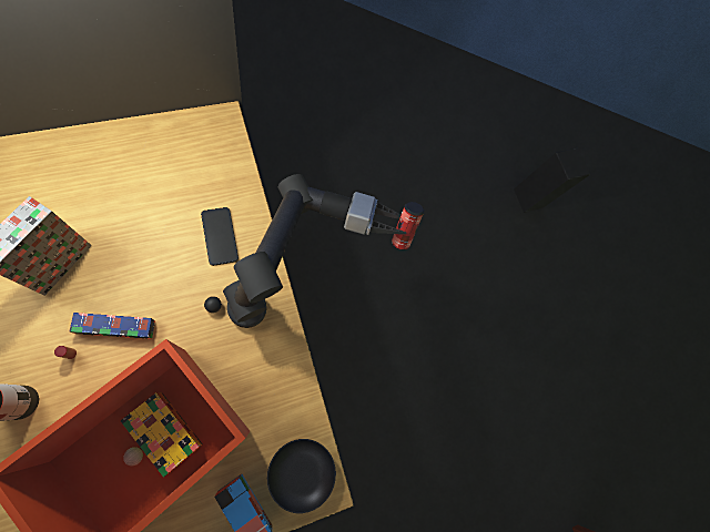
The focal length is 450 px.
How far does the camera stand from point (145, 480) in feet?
3.380

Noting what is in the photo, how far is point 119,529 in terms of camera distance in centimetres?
99.5

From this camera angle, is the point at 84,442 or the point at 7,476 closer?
the point at 7,476

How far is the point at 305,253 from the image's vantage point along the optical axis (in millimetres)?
2192

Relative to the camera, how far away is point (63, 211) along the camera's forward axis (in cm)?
117.2

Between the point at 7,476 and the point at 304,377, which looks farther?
the point at 304,377

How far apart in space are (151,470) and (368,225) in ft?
2.568

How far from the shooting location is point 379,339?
2.136m

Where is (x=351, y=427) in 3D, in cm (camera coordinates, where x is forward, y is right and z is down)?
(200.0, -1.7, 72.1)

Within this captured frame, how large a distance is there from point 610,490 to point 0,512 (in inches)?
92.84

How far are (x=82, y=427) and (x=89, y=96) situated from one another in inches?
32.14

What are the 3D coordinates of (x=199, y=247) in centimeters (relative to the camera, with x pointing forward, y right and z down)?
(120.8, -42.1, -4.9)

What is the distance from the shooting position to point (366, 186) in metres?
2.355

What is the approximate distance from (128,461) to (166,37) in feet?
3.227

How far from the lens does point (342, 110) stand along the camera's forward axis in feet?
8.079

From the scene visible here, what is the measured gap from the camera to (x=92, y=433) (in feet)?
3.405

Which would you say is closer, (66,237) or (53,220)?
(53,220)

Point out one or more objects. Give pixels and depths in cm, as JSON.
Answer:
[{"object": "can", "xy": [407, 225], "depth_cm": 117.3}, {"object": "box", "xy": [161, 433], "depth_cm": 101.2}, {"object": "bowl", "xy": [301, 476], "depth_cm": 109.0}]
